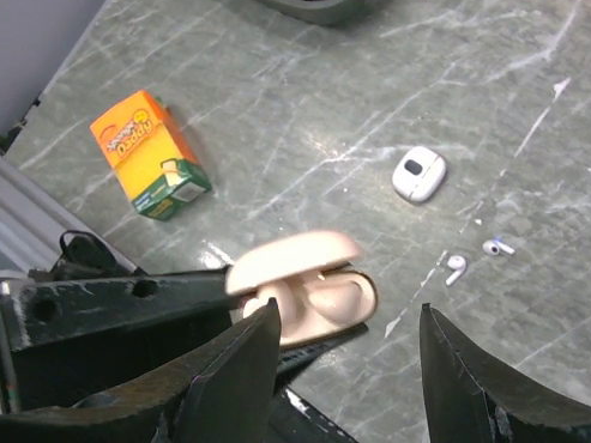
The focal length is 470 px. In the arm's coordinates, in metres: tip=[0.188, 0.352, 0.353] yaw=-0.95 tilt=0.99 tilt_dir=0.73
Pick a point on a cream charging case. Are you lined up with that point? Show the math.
Cream charging case: at (324, 297)
Spot straight below the gripper: (362, 315)
Offset right in the image ≈ -0.013 m
Offset up in the image ≈ 0.007 m
Image right, in the arm's axes = (cos(yaw), sin(yaw)) = (cos(-0.95), sin(-0.95)) = (0.582, -0.813)
Image up, in the arm's axes = (-sin(yaw), cos(yaw)) = (0.813, 0.582)
Move = offset right * image right + offset up * image up = -0.013 * (0.582, -0.813) + 0.007 * (0.813, 0.582) = (-0.002, 0.015) m
Goal = tip + move = (0.188, 0.352) + (-0.002, 0.015) = (0.186, 0.367) m
Length of the move = sqrt((-0.002)^2 + 0.015^2) = 0.015 m
Lined up (within 0.02 m)? 0.015 < 0.02, so yes
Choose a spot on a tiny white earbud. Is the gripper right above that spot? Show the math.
Tiny white earbud: at (492, 248)
Spot straight below the gripper: (362, 315)
Offset right in the image ≈ 0.077 m
Offset up in the image ≈ 0.061 m
Image right, in the arm's axes = (cos(yaw), sin(yaw)) = (cos(-0.95), sin(-0.95)) = (0.582, -0.813)
Image up, in the arm's axes = (-sin(yaw), cos(yaw)) = (0.813, 0.582)
Move = offset right * image right + offset up * image up = 0.077 * (0.582, -0.813) + 0.061 * (0.813, 0.582) = (0.094, -0.027) m
Goal = tip + move = (0.188, 0.352) + (0.094, -0.027) = (0.282, 0.325) m
Length of the move = sqrt(0.094^2 + (-0.027)^2) = 0.098 m
Lined up (within 0.02 m)? 0.098 >= 0.02, so no
